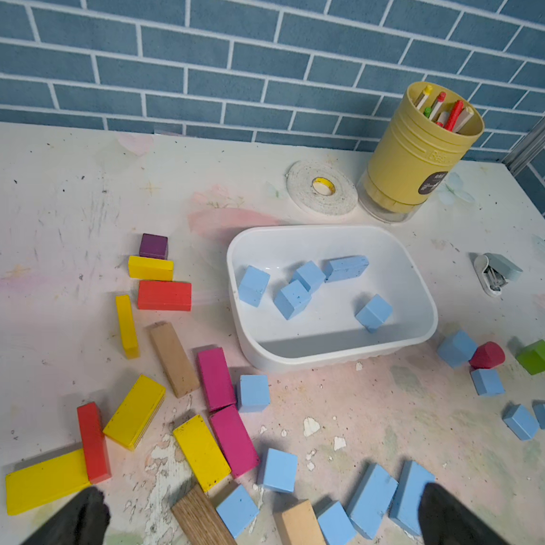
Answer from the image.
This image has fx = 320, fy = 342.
Question: Turn the photo upside down with a half-turn. Is the wooden block at <208, 535> then to the left or right of the blue cube at <371, 502>? Return JSON.
Answer: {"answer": "right"}

Question: Should someone behind the camera, looking the same way, grab the blue cube at <371, 502> with their left or right hand to avoid reaching across their body? Return JSON.
Answer: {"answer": "right"}

